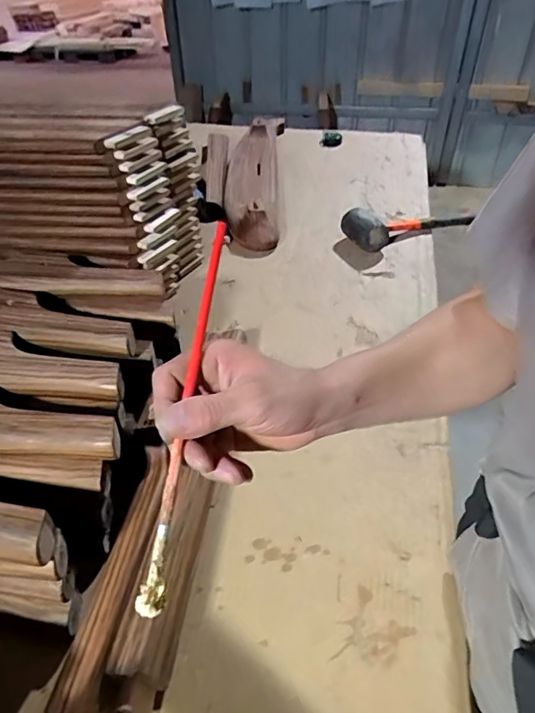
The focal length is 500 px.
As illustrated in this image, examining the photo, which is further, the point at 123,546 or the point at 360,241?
the point at 360,241

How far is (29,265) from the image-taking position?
82.6cm

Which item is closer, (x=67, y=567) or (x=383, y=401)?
(x=383, y=401)

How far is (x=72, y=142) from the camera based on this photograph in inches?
31.71

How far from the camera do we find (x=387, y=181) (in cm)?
145.4

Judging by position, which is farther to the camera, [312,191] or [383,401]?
[312,191]

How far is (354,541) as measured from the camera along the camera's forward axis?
603mm

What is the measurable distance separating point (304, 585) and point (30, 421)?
36.0 centimetres

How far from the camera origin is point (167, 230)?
932 millimetres

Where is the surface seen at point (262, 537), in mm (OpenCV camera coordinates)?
(-6, 222, 607)

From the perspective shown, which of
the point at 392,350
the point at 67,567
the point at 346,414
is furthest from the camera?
the point at 67,567

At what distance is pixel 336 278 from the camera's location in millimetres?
1074

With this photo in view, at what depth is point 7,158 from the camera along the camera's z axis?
0.83 meters

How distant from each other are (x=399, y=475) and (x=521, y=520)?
318 millimetres

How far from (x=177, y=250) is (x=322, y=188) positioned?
0.63m

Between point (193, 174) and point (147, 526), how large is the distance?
71.7 centimetres

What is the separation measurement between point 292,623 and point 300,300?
62.1 centimetres

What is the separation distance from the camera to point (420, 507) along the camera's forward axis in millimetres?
637

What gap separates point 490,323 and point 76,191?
0.72 m

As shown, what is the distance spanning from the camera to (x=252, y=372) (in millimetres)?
326

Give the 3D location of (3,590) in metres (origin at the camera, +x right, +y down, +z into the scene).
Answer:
(-0.268, 0.238, 0.505)

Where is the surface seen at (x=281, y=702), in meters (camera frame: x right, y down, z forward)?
(0.013, 0.336, 0.481)

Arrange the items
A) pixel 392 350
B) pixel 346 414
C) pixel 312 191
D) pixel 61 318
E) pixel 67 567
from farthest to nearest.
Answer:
pixel 312 191 > pixel 61 318 > pixel 67 567 > pixel 392 350 > pixel 346 414
